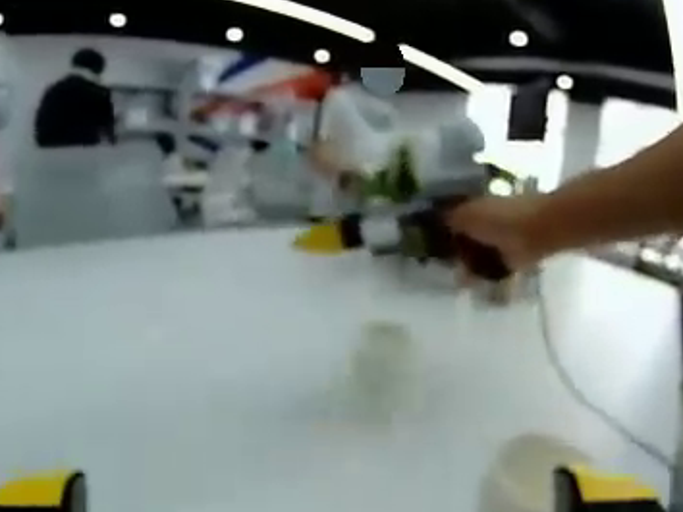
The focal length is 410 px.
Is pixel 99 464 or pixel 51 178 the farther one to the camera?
pixel 51 178

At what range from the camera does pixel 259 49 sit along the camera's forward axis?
538.3 centimetres

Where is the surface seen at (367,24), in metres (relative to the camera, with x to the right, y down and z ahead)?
(0.373, -2.932, 4.607)

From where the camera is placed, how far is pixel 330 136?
1.59m

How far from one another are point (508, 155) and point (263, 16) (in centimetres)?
405.1

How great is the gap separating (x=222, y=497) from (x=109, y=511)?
0.09m

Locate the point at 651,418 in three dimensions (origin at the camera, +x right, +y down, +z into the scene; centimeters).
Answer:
(43.7, 20.6, 41.7)

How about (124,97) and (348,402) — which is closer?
(348,402)

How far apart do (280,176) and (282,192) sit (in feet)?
0.87

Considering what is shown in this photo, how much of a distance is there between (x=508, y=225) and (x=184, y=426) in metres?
0.35

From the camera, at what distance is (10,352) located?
380mm

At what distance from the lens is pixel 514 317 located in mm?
752

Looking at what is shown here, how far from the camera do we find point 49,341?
0.43m

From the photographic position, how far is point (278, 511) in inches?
10.09

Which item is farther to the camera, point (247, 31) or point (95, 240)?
point (247, 31)

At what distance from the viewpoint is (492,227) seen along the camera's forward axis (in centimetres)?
34.9

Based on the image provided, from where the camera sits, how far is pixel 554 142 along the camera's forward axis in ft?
16.70
